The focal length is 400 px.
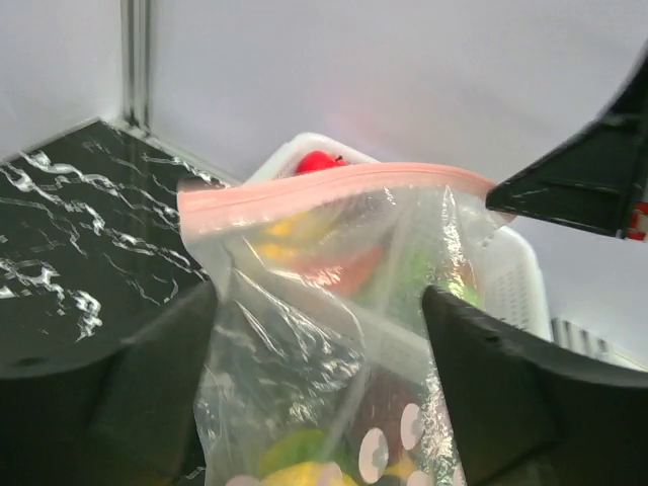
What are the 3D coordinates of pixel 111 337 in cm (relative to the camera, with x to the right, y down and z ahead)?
(-4.9, 2.1, 9.0)

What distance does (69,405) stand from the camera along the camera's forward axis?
60 millimetres

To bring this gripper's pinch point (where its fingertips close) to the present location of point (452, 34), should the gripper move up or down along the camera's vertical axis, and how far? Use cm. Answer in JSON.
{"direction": "up", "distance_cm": 25.3}

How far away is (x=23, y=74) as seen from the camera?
43.5 cm

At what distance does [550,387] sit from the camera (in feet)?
0.205

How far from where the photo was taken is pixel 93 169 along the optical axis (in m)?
0.498

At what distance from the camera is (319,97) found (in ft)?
1.712

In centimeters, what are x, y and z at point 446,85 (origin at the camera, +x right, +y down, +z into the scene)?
(14.2, -19.0, 46.3)

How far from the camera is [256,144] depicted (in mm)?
596

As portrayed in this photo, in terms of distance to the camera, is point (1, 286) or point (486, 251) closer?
point (1, 286)

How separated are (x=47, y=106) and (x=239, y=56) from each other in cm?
24.7

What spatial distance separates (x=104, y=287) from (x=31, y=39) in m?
0.284

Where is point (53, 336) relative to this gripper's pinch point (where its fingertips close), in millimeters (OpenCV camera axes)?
(-241, 61, 200)

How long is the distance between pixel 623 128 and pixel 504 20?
0.886 feet

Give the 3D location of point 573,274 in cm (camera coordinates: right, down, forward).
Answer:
(35.3, 4.0, 55.7)

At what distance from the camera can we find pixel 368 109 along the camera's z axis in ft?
1.677

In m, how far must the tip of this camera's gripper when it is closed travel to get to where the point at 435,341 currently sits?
0.047

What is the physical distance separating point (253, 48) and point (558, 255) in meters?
0.499

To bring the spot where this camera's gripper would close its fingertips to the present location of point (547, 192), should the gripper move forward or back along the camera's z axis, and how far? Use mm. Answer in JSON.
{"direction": "forward", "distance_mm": 90}

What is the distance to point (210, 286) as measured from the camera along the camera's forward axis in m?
0.142

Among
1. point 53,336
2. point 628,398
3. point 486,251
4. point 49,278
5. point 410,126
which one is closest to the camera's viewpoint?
point 628,398

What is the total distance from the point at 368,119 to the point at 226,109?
0.699 feet

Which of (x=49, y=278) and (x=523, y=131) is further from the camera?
(x=523, y=131)

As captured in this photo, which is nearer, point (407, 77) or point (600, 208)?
point (600, 208)

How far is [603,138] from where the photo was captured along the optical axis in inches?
8.30

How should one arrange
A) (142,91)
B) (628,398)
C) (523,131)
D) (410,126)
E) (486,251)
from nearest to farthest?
(628,398)
(523,131)
(410,126)
(486,251)
(142,91)

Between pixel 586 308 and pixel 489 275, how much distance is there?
0.587ft
